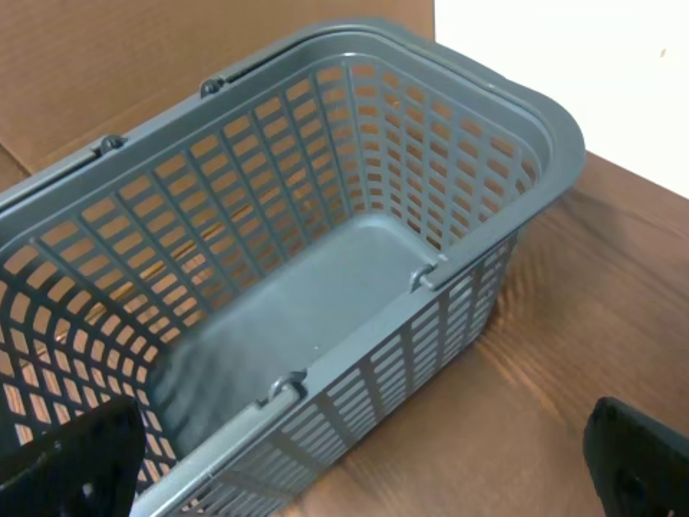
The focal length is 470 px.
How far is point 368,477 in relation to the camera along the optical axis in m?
0.466

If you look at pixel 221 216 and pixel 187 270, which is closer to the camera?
pixel 221 216

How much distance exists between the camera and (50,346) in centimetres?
40.1

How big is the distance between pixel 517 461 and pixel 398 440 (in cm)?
11.9

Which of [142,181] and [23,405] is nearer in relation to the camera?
[23,405]

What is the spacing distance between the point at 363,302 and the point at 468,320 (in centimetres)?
17.6

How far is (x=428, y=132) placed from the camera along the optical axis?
1.452ft

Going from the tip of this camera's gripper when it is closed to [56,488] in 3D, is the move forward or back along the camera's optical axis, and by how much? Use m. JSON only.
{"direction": "back", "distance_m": 0.021}

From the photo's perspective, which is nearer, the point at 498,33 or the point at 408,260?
the point at 408,260

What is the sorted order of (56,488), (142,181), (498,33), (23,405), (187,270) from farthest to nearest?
(498,33) → (187,270) → (142,181) → (23,405) → (56,488)

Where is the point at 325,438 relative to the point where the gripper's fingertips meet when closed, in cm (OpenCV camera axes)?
(-1.7, 10.6, 26.7)

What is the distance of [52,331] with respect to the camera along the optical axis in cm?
40.8

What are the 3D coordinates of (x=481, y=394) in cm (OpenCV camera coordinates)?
(14.7, 14.5, 49.2)

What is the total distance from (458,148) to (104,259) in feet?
1.123

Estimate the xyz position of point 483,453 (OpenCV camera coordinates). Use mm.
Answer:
(139, 194, 459)

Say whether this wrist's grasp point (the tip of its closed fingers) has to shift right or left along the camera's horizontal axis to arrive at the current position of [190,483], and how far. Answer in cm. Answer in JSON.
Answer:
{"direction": "left", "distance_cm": 7.7}

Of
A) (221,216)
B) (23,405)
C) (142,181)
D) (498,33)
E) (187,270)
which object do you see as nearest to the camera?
(23,405)

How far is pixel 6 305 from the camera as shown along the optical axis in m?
0.369

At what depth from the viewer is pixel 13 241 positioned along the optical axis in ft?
1.209

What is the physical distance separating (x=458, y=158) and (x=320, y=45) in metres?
0.168

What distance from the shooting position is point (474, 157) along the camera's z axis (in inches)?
16.20

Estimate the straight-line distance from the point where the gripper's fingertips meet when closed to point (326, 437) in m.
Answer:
0.291

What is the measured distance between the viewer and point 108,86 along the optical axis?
524 millimetres

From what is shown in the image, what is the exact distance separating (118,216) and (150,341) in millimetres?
180

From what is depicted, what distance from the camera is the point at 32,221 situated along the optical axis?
370mm

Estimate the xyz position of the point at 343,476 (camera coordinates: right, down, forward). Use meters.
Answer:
(0.000, 0.221, 0.471)

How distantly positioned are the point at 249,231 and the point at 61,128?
0.233 m
